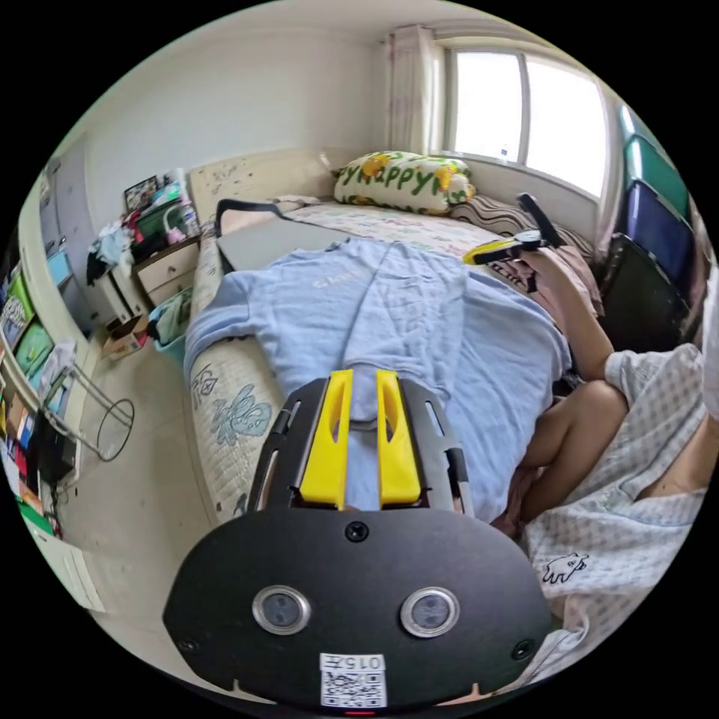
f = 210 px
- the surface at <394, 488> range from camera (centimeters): 6
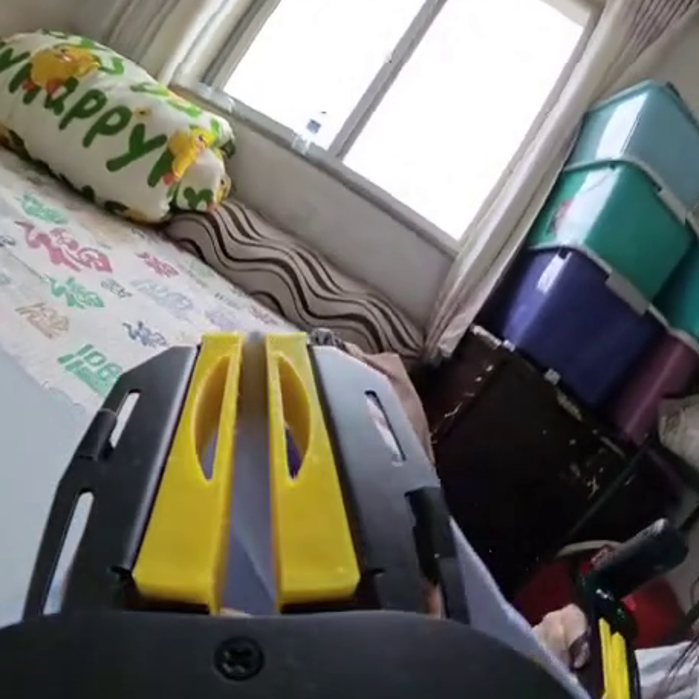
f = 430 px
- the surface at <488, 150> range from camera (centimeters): 192
